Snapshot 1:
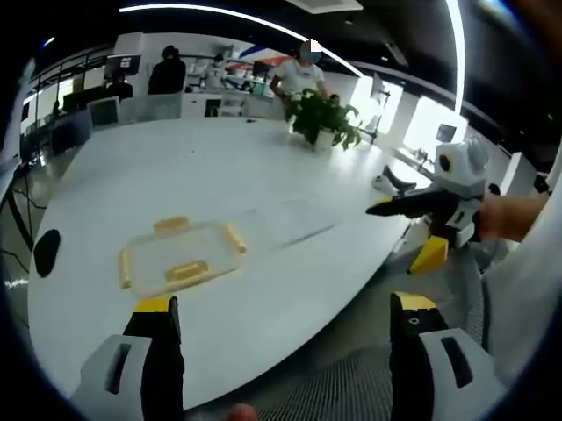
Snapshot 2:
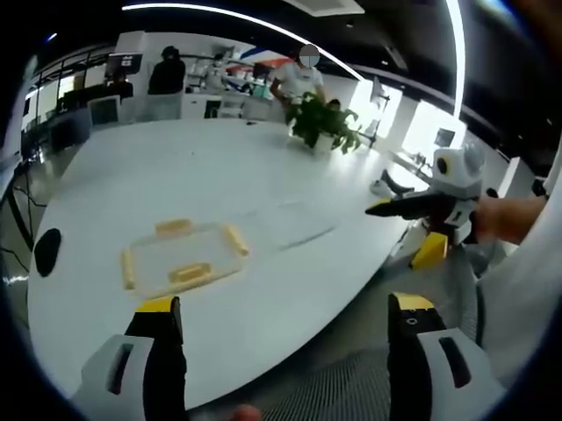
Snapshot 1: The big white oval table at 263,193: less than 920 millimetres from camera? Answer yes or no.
yes

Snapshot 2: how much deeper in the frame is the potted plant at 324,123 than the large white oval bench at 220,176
Just about 284 millimetres.

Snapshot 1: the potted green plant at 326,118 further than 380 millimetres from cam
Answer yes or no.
yes

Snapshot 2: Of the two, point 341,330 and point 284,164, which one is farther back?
Point 284,164 is further.

